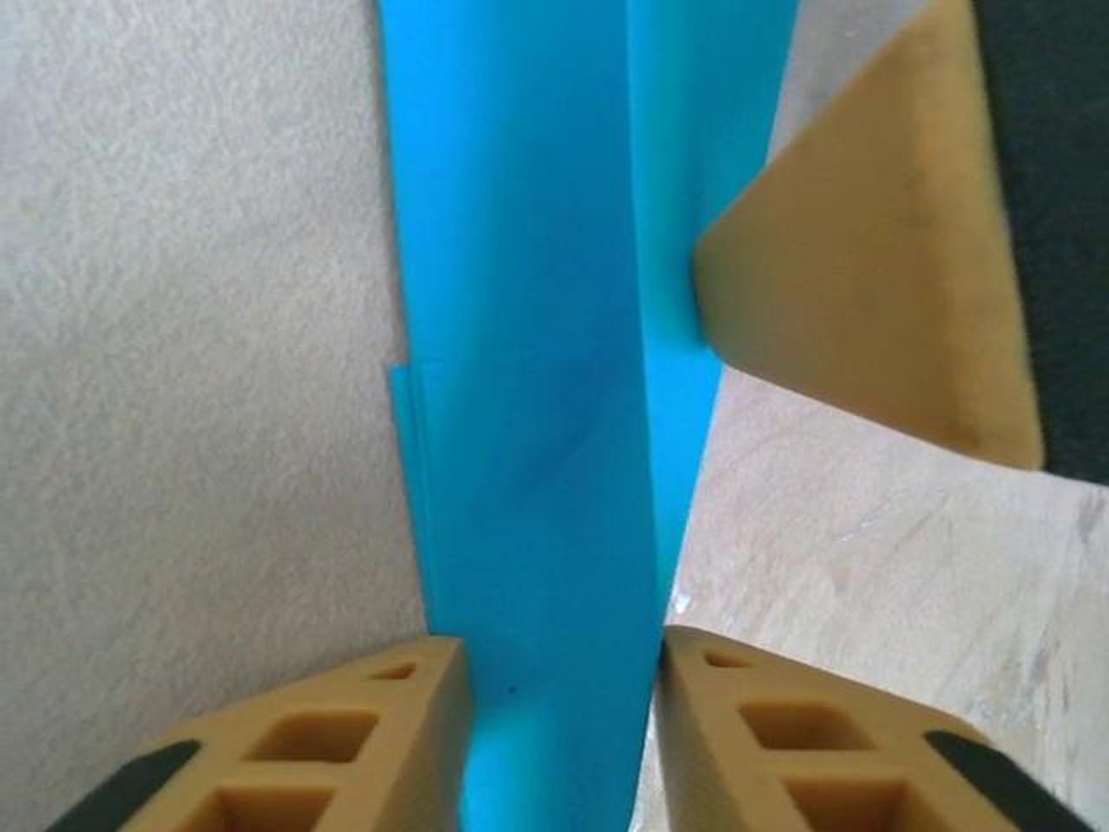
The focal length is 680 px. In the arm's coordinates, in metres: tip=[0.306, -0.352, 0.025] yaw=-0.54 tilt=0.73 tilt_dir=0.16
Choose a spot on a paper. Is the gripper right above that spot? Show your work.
Paper: pixel (522, 347)
Where the gripper would land: (553, 658)
Offset right in the image ≈ -0.006 m
Offset up in the image ≈ 0.043 m
Image right, in the arm's axes = (cos(yaw), sin(yaw)) = (cos(-0.54), sin(-0.54)) = (0.858, -0.514)
Image up, in the arm's axes = (-sin(yaw), cos(yaw)) = (0.514, 0.858)
Move = offset right × image right + offset up × image up = -0.006 × (0.858, -0.514) + 0.043 × (0.514, 0.858) = (0.017, 0.040) m
Target = tip + move = (0.306, -0.352) + (0.017, 0.040) = (0.323, -0.312) m
Length of the move = √(0.017² + 0.040²) = 0.043 m
Lined up (within 0.02 m)? 0.043 ≥ 0.02, so no
